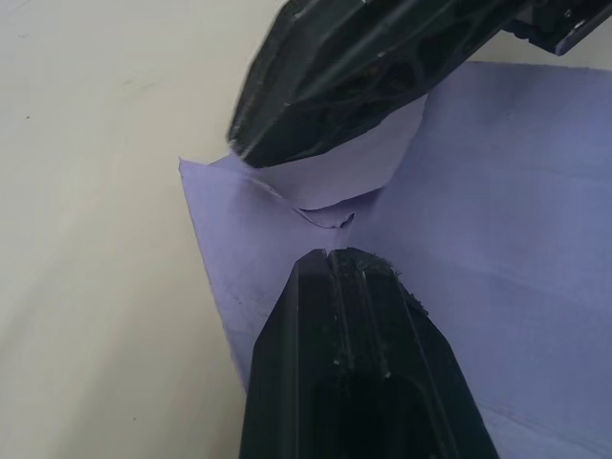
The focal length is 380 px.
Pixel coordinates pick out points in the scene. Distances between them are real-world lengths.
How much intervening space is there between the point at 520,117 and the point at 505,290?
0.183 feet

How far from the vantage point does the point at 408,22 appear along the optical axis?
6.6 centimetres

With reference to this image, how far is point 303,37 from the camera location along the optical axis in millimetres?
69

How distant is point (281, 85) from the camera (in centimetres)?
7.5

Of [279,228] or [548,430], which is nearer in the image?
[548,430]

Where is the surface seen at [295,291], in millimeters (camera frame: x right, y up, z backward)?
(-2, -12, -70)

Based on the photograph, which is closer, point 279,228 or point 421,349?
point 421,349

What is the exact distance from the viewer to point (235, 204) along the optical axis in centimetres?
10.7

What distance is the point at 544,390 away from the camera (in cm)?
7.7

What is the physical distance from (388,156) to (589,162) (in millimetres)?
55

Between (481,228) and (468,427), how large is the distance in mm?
58

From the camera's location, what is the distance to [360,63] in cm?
7.1

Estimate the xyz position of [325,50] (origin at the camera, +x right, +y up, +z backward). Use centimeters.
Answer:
(0.4, 3.3, -7.0)

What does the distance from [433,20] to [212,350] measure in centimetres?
8.9

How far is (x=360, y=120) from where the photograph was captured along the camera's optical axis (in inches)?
3.44

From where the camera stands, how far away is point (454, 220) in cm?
10.1

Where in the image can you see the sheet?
[359,167]

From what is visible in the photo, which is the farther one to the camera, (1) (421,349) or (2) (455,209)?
(2) (455,209)
